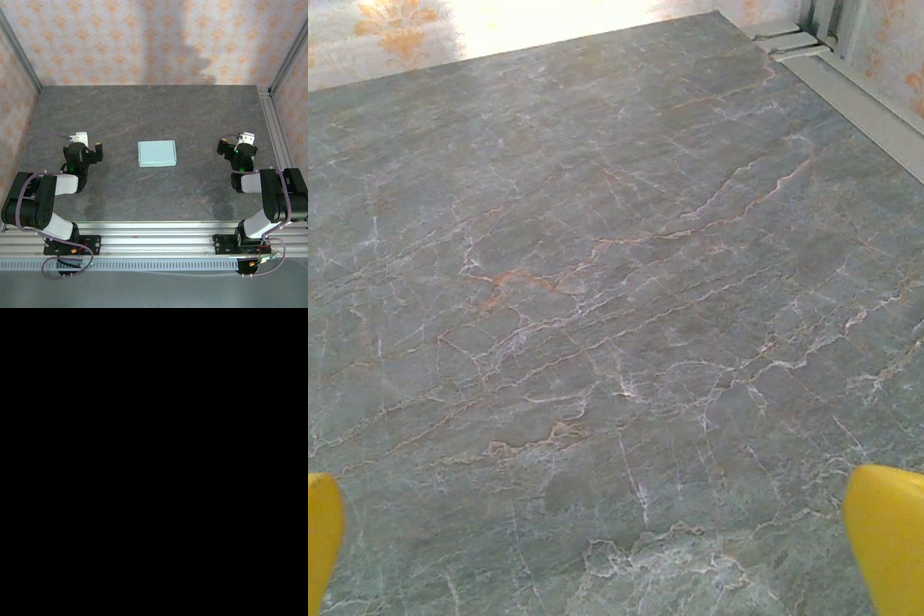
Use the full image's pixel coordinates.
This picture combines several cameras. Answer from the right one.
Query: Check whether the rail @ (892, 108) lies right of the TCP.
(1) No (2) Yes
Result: 2
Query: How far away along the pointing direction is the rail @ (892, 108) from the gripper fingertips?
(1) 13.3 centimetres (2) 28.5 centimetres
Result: 2
